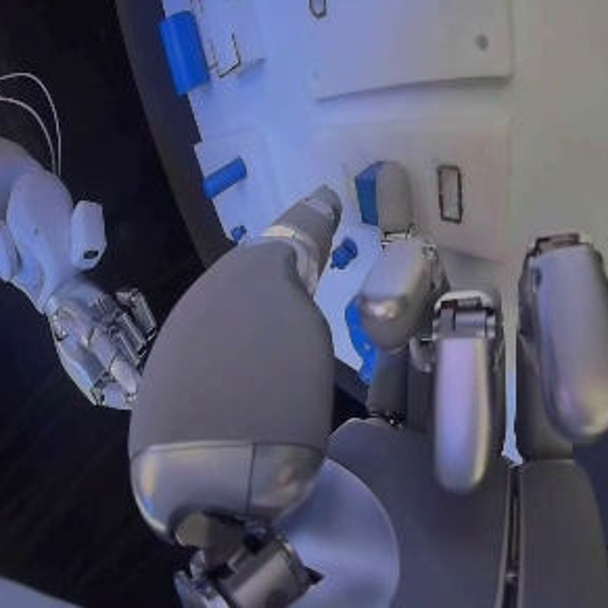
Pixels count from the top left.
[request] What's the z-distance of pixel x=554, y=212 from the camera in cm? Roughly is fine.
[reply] 8
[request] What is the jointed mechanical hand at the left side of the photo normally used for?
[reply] It is normally used for grasping and manipulating objects.
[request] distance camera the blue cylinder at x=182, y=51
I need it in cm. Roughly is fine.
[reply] 19
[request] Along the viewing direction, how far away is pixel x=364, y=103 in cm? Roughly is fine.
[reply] 13
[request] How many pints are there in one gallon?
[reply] Eight pints
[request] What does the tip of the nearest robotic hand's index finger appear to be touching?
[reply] A blue block
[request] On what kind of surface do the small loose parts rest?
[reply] On a white surface
